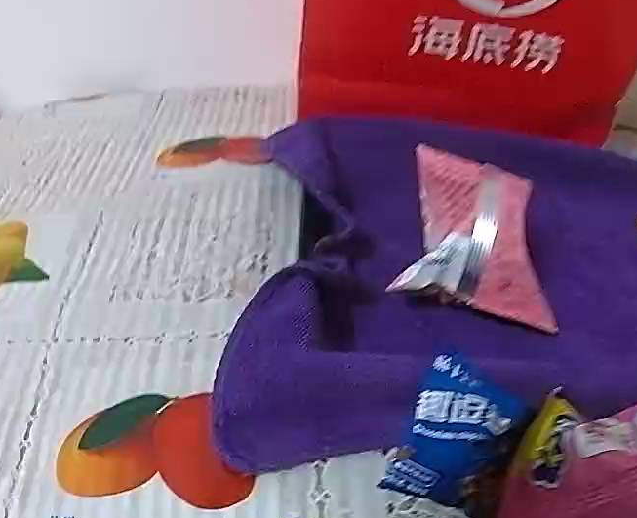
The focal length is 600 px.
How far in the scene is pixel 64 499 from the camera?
19.5 cm

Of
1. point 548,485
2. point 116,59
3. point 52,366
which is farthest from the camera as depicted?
point 116,59

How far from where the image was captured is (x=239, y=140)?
0.413 m

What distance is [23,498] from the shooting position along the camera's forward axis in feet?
0.640

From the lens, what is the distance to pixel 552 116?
1.277ft

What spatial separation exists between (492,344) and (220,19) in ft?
1.147

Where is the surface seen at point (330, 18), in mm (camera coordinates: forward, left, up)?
(351, -1, 151)

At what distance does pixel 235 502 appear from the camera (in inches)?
7.73

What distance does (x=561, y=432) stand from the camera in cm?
17.2

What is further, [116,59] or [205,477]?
[116,59]

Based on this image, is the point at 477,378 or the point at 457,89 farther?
the point at 457,89

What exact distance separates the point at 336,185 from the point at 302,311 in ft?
0.364

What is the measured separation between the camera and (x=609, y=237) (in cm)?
33.5

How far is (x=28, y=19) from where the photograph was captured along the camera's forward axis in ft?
1.433

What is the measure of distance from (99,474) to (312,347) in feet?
0.307

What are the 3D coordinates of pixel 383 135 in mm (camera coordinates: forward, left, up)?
(359, -36, 76)

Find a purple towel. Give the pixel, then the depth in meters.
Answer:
(595, 320), 0.274 meters

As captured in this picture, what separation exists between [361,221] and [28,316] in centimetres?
17.8

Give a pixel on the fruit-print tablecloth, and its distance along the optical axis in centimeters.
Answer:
(9, 458), 20.9 centimeters
